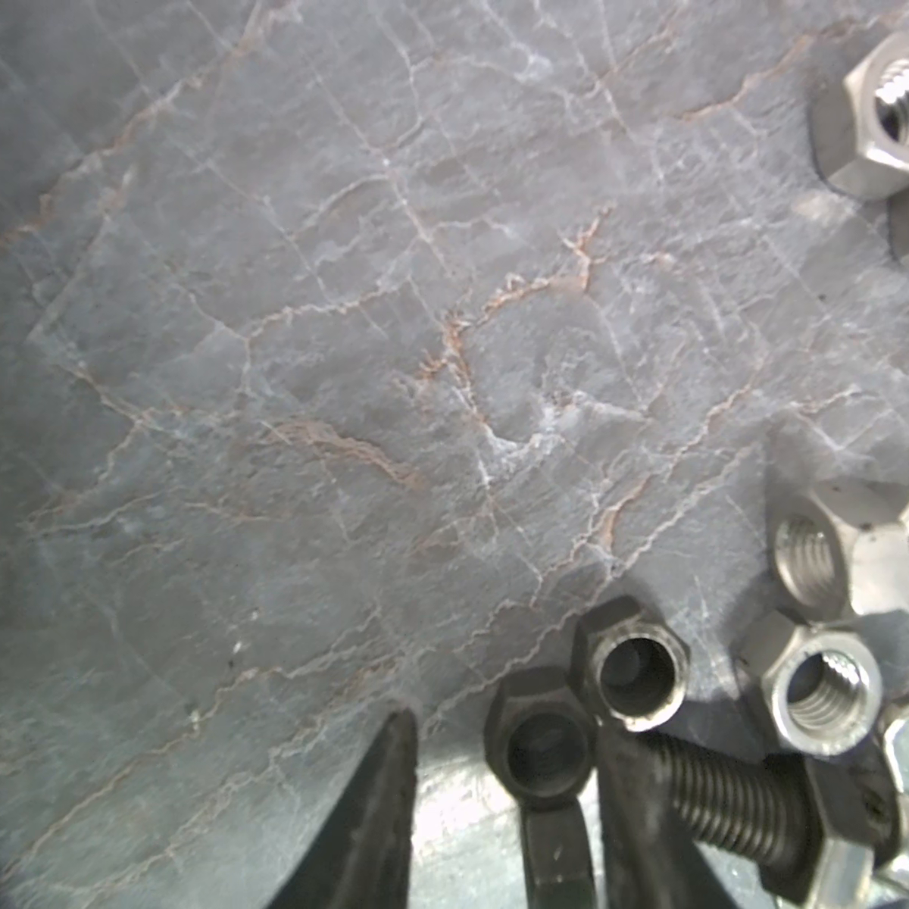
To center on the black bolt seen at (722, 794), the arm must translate right.
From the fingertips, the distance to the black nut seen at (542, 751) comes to 0.9 centimeters.
